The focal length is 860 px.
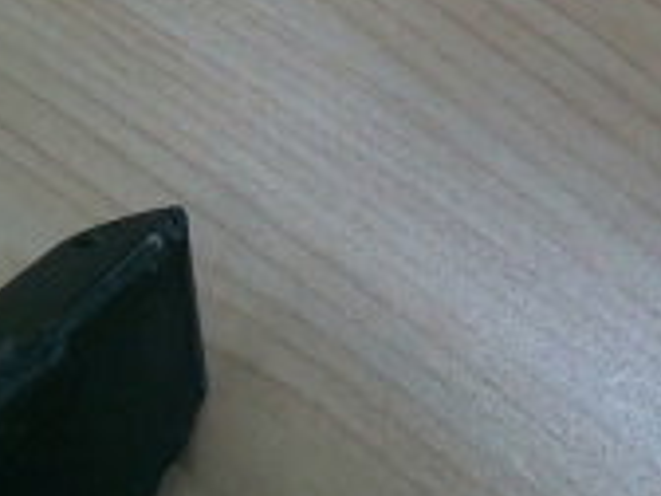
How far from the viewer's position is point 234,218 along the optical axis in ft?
0.375

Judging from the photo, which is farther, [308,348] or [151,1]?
[151,1]

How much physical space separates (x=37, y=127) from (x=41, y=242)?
0.058 feet

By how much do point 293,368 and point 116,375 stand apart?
3.0 centimetres

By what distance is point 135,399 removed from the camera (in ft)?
0.264

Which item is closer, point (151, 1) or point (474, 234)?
point (474, 234)

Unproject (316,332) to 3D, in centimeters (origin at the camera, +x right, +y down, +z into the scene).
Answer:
(-0.1, 1.0, 10.5)

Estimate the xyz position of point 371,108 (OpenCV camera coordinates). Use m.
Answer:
(0.006, -0.019, 0.117)

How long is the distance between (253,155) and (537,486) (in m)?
0.056

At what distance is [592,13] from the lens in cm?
11.6

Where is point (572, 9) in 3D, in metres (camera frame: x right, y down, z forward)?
(0.034, -0.034, 0.117)

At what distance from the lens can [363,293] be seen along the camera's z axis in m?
0.106

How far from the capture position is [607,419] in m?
0.094

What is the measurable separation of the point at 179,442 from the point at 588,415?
0.044 metres

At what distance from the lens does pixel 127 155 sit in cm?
12.1

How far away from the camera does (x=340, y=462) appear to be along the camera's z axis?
9.9cm

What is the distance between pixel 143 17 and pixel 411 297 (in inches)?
2.35

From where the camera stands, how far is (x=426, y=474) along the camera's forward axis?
0.096m

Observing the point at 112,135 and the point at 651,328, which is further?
the point at 112,135

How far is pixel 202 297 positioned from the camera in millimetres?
111

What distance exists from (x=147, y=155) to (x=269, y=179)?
1.7 cm
